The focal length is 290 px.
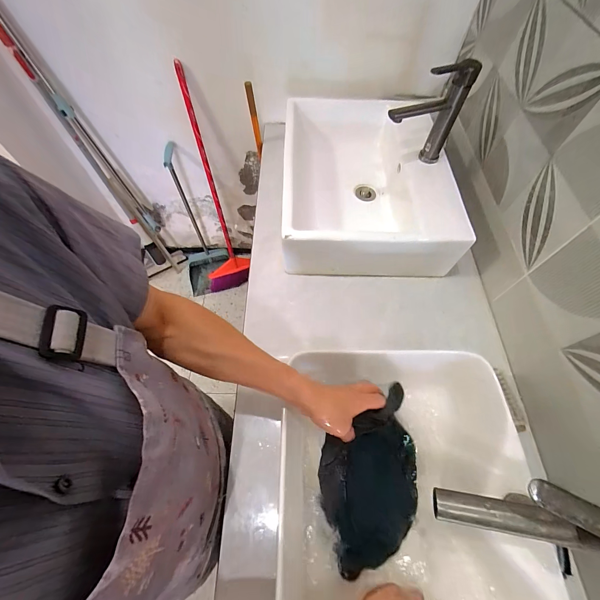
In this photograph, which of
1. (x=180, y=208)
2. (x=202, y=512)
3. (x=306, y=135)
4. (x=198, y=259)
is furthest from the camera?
(x=198, y=259)

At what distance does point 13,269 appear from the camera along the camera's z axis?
0.618 ft

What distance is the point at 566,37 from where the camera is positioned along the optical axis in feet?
1.753

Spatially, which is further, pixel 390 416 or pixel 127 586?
pixel 390 416

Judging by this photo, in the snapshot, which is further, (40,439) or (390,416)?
(390,416)

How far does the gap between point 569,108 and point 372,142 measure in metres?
0.494

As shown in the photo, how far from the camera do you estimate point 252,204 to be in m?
1.390

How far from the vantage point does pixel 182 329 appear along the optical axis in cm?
38.3

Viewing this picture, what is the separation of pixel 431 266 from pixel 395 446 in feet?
1.371

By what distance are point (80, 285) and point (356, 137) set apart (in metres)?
0.911

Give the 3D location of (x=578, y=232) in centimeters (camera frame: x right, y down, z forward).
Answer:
(48.0, -11.7, 50.6)

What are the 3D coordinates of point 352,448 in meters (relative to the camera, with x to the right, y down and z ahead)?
(0.093, 0.261, 0.517)

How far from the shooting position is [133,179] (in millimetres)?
1222

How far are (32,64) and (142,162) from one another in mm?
371

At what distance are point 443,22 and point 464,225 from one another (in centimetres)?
66.5

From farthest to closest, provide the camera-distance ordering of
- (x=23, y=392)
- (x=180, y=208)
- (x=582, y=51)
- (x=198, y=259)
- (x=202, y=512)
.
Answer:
(x=198, y=259)
(x=180, y=208)
(x=582, y=51)
(x=202, y=512)
(x=23, y=392)

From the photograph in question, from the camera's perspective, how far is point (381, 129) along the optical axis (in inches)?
34.87

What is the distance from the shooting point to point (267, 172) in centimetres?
93.2

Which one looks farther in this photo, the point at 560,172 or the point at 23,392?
the point at 560,172

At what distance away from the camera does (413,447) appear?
0.523 m

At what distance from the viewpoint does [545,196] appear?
0.578 meters

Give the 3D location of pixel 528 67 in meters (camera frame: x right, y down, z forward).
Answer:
(0.505, -0.513, 0.648)

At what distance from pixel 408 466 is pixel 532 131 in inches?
28.24
